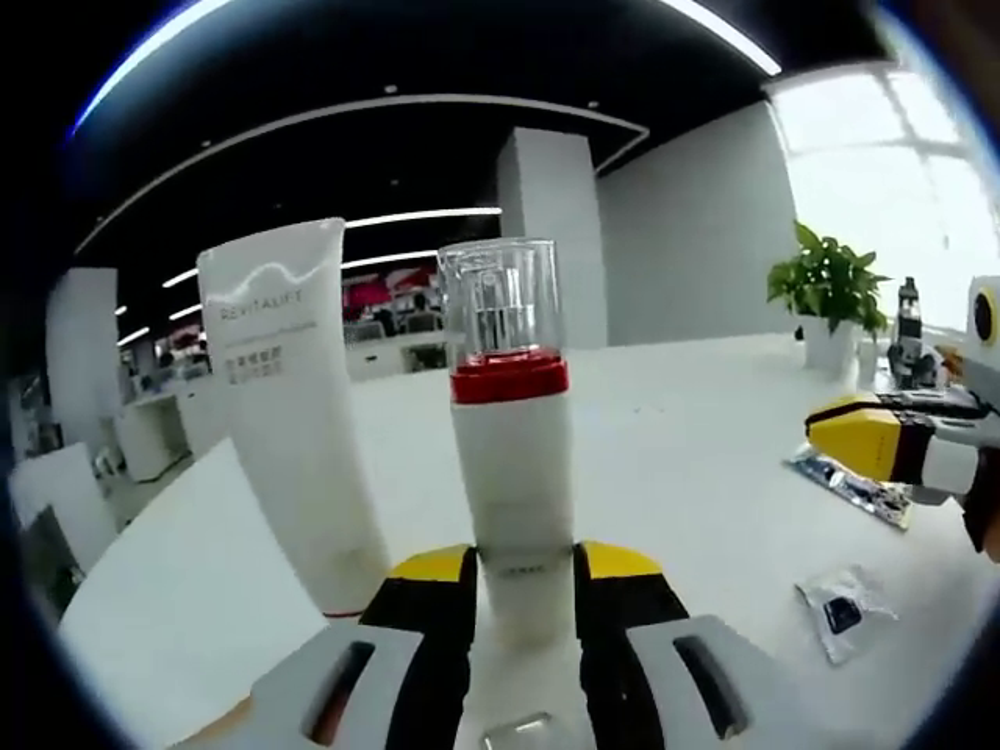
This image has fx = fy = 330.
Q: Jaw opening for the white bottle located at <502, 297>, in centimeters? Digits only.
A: 3.3
